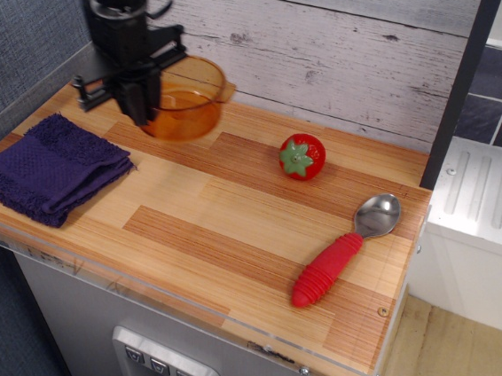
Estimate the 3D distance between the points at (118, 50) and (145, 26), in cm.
2.8
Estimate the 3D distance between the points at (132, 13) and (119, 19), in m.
0.010
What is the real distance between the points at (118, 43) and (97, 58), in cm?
3.2
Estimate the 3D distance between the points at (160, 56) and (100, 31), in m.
0.059
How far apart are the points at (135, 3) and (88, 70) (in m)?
0.065
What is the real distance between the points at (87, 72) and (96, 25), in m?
0.036
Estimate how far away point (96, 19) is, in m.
0.400
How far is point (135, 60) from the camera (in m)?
0.414
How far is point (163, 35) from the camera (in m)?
0.435
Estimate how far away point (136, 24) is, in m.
0.395
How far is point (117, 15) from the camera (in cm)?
37.6
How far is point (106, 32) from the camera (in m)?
0.397
